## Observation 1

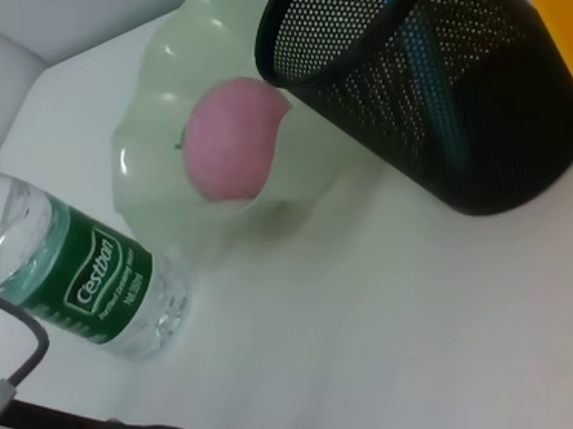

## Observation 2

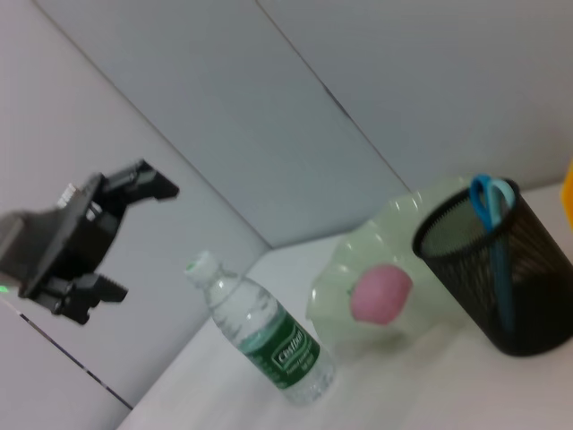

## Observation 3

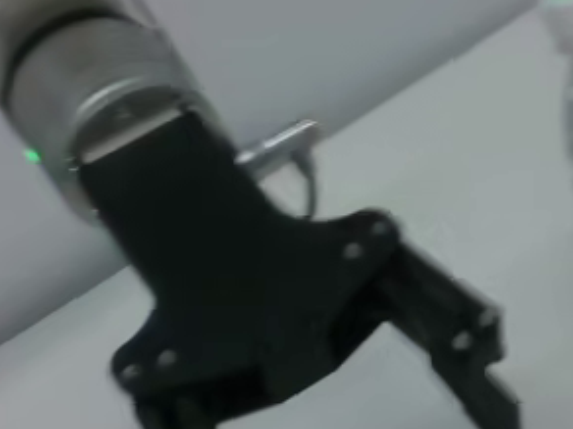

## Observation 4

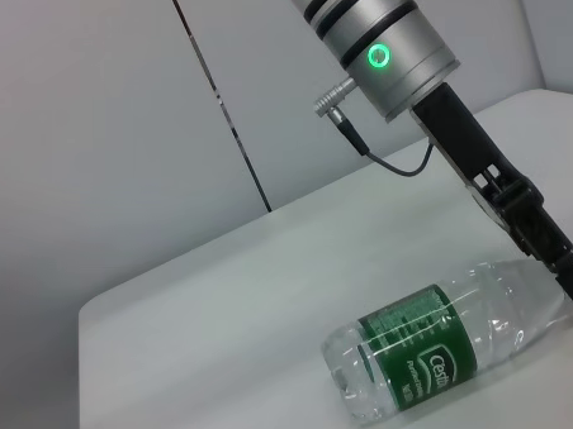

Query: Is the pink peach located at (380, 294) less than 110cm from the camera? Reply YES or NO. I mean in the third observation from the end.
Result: YES
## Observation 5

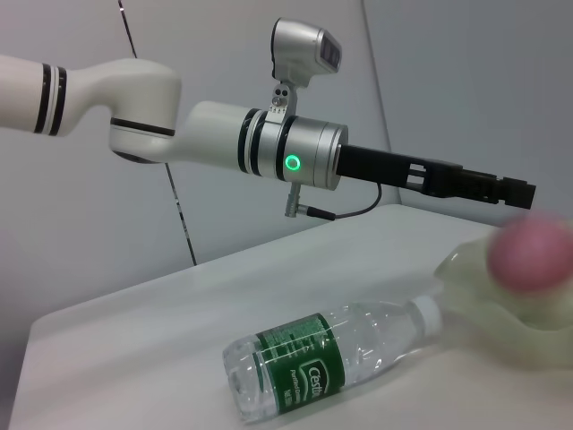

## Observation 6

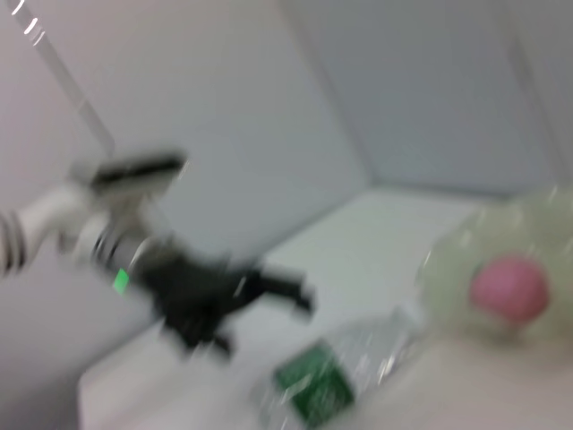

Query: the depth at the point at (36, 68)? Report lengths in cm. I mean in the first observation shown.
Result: In camera coordinates, the point at (36, 68) has a depth of 93.9cm.
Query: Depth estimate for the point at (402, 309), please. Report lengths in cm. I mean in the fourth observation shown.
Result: The estimated depth of the point at (402, 309) from the camera is 46.1cm.
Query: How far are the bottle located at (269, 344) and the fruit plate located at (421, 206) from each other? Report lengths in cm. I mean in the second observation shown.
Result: Measured in 3D, the distance from the bottle located at (269, 344) to the fruit plate located at (421, 206) is 22.6cm.
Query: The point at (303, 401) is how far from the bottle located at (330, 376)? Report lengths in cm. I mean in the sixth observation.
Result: The actual distance between the bottle located at (330, 376) and the point at (303, 401) is close to 3.0cm.
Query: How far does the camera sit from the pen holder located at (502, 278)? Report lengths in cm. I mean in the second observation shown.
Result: Measured from the camera, the pen holder located at (502, 278) is 36.0cm away.
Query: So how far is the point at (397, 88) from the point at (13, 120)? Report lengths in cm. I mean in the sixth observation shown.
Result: As the crow flies, the point at (397, 88) to the point at (13, 120) is 54.6cm.
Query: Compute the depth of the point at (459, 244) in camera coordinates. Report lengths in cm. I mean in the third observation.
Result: The depth of the point at (459, 244) is 64.0cm.
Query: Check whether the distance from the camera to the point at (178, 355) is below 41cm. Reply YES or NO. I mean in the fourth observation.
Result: NO
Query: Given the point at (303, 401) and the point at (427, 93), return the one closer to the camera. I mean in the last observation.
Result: The point at (303, 401) and the point at (427, 93) differ in depth, and the closer of them is the point at (303, 401).
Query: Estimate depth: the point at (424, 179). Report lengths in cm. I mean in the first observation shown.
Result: The estimated depth of the point at (424, 179) from the camera is 36.2cm.
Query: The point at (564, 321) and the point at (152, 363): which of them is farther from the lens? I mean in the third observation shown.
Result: Of the point at (564, 321) and the point at (152, 363), the more distant from the viewpoint is the point at (564, 321).
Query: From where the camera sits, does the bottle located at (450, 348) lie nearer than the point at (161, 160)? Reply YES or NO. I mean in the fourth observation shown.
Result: YES
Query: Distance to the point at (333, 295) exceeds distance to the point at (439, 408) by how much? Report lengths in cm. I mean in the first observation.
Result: The distance from the camera to the point at (333, 295) exceeds that to the point at (439, 408) by 7.4cm.
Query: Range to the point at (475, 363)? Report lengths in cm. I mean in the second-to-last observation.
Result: In camera coordinates, the point at (475, 363) has a depth of 42.3cm.
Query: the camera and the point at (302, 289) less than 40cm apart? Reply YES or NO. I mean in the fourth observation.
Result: NO
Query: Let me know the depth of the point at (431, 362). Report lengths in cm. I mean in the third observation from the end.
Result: The distance between the lens and the point at (431, 362) is 44.2cm.
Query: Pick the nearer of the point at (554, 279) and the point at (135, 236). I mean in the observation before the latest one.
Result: Checking the point at (554, 279) against the point at (135, 236), the one with less depth is the point at (554, 279).
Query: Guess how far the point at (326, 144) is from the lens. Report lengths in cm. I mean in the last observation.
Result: From where the picture was taken, the point at (326, 144) is about 95.0cm away.
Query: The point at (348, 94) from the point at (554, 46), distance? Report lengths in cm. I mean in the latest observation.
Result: As the crow flies, the point at (348, 94) to the point at (554, 46) is 41.2cm.
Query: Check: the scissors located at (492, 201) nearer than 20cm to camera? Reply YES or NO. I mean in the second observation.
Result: NO
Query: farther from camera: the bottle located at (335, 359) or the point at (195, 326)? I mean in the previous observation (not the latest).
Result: Of the bottle located at (335, 359) and the point at (195, 326), the more remote from the camera is the point at (195, 326).
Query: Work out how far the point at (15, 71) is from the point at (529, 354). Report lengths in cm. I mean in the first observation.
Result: Going straight from the point at (15, 71) to the point at (529, 354) covers 72.7cm.
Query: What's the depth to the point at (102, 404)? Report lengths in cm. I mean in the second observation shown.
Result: The range from the camera to the point at (102, 404) is 87.5cm.
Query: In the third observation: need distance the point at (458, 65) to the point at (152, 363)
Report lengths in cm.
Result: A string stretched from the point at (458, 65) to the point at (152, 363) would measure 53.8cm.
